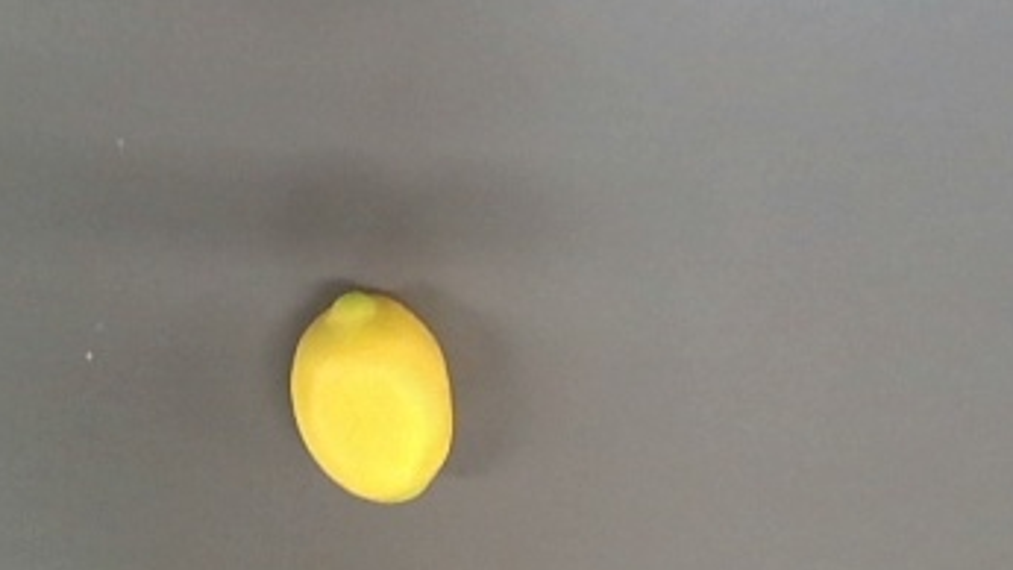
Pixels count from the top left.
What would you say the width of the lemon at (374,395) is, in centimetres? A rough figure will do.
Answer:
Looks like 7 cm.
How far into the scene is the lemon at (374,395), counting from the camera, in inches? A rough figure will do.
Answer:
Somewhere near 17 in.
